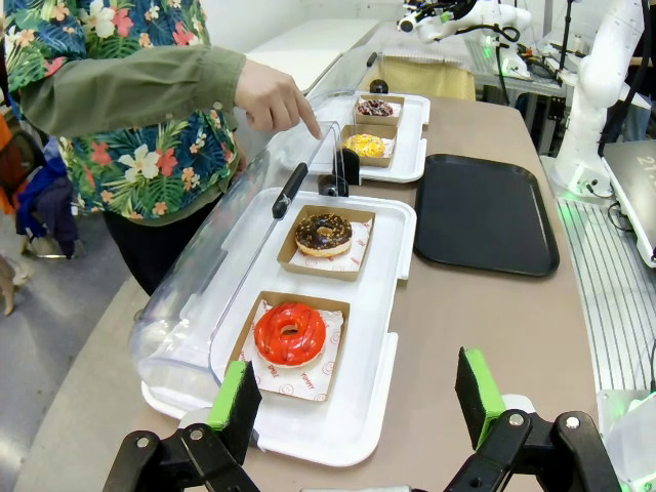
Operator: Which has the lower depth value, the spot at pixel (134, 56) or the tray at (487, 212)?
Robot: the spot at pixel (134, 56)
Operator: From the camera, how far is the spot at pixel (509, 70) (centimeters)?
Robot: 159.8 cm
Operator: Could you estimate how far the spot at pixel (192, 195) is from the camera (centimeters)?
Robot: 72.3 cm
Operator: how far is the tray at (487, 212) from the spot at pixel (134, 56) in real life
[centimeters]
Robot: 63.8 cm
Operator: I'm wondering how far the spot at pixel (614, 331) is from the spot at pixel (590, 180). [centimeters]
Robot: 48.2 cm
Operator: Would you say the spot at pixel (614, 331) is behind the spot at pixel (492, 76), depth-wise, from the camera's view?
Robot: no
